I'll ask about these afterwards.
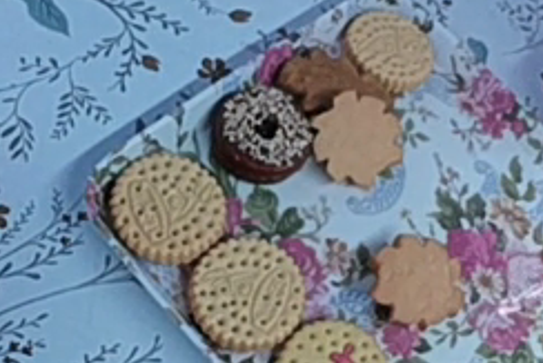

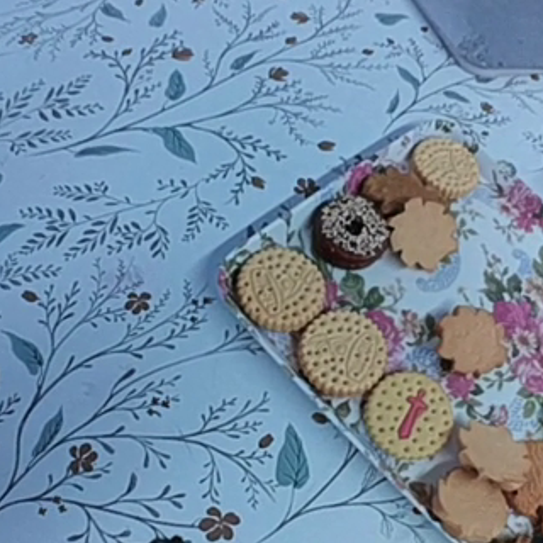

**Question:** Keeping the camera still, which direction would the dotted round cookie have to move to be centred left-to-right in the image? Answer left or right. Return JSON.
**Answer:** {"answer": "left"}

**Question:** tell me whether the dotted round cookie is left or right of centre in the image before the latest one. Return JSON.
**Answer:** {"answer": "left"}

